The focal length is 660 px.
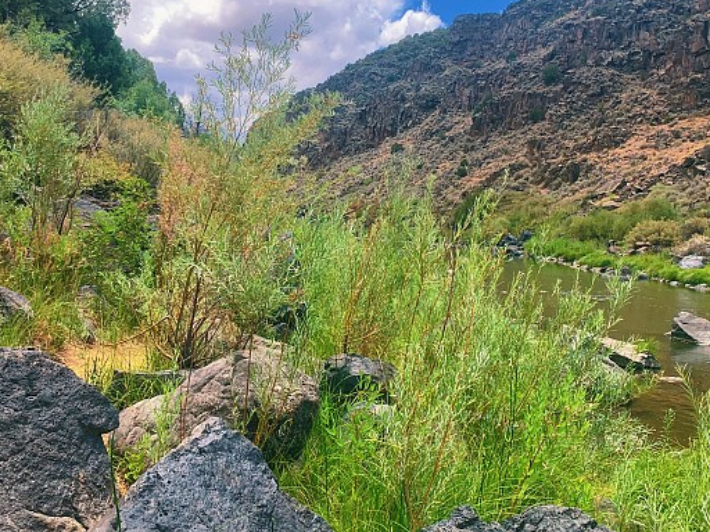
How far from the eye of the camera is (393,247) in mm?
4912

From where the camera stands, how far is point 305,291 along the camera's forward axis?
14.8ft

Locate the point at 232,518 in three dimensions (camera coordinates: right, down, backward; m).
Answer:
(-0.39, 0.79, -2.10)

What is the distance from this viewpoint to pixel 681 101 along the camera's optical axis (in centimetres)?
5599

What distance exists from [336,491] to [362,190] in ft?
12.2

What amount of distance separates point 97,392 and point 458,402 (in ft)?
5.03

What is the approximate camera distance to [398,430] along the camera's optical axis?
2370mm

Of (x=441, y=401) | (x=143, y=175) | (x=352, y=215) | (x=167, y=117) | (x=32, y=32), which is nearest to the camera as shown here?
(x=441, y=401)

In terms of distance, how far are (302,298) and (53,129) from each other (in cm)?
344

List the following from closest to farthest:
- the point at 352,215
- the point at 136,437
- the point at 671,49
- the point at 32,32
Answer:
the point at 136,437
the point at 352,215
the point at 32,32
the point at 671,49

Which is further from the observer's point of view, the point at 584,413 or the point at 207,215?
the point at 207,215

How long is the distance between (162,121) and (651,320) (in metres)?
12.2

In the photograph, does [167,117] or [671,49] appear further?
[671,49]

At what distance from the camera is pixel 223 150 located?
4.85 m

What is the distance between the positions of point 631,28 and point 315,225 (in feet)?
257

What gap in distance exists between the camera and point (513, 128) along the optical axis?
66.9 metres

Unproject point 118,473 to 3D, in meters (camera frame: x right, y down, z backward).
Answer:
(-1.10, 0.97, -3.06)

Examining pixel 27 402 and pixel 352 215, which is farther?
pixel 352 215

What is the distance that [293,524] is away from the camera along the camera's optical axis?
7.18ft

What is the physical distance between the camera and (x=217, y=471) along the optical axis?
7.17ft

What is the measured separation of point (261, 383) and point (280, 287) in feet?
3.49

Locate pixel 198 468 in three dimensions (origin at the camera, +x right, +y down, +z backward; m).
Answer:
(-0.52, 0.67, -2.18)

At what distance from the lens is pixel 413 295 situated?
4.32 metres
